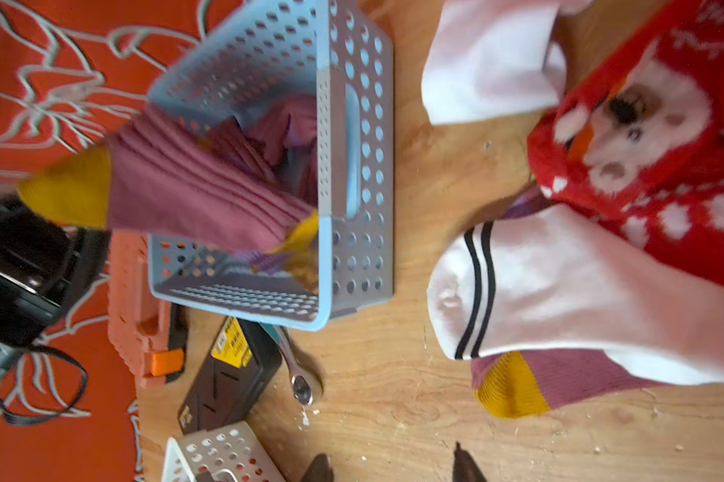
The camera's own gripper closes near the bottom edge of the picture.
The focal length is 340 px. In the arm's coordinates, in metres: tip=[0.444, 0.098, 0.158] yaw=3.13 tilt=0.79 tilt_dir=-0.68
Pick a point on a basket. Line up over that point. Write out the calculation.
Basket: pixel (355, 279)
Going straight down, the gripper lands at: (535, 370)
Gap right in the image ≈ -0.102 m
Gap up in the image ≈ 0.050 m
Image right, in the arm's axes = (cos(yaw), sin(yaw)) = (cos(3.13), sin(3.13)) = (-1.000, 0.012)
Image up, in the arm's axes = (-sin(yaw), cos(yaw)) = (-0.012, -1.000)
Move = gap right × image right + gap up × image up = -0.102 × (-1.000, 0.012) + 0.050 × (-0.012, -1.000) = (0.101, -0.051) m
Target = tip + move = (0.444, 0.098) + (0.101, -0.051) = (0.545, 0.047) m
Length of the move = √(0.101² + (-0.051)²) = 0.113 m
Already lined up (within 0.02 m)? 0.113 ≥ 0.02, so no
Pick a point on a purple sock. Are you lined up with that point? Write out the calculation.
Purple sock: pixel (510, 385)
Going straight down, the gripper lands at: (535, 370)
Gap right in the image ≈ -0.014 m
Gap up in the image ≈ -0.011 m
Image right, in the arm's axes = (cos(yaw), sin(yaw)) = (cos(3.13), sin(3.13)) = (-1.000, 0.012)
Image up, in the arm's axes = (-sin(yaw), cos(yaw)) = (-0.012, -1.000)
Move = gap right × image right + gap up × image up = -0.014 × (-1.000, 0.012) + (-0.011) × (-0.012, -1.000) = (0.014, 0.011) m
Target = tip + move = (0.444, 0.098) + (0.014, 0.011) = (0.458, 0.109) m
Length of the move = √(0.014² + 0.011²) = 0.018 m
Lined up (within 0.02 m)? 0.018 < 0.02, so yes
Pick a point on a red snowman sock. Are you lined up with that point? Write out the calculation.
Red snowman sock: pixel (676, 143)
Going straight down, the gripper lands at: (535, 370)
Gap right in the image ≈ 0.064 m
Gap up in the image ≈ 0.102 m
Image right, in the arm's axes = (cos(yaw), sin(yaw)) = (cos(3.13), sin(3.13)) = (-1.000, 0.012)
Image up, in the arm's axes = (-sin(yaw), cos(yaw)) = (-0.012, -1.000)
Move = gap right × image right + gap up × image up = 0.064 × (-1.000, 0.012) + 0.102 × (-0.012, -1.000) = (-0.065, -0.101) m
Target = tip + move = (0.444, 0.098) + (-0.065, -0.101) = (0.379, -0.003) m
Length of the move = √((-0.065)² + (-0.101)²) = 0.120 m
Lined up (within 0.02 m)? 0.120 ≥ 0.02, so no
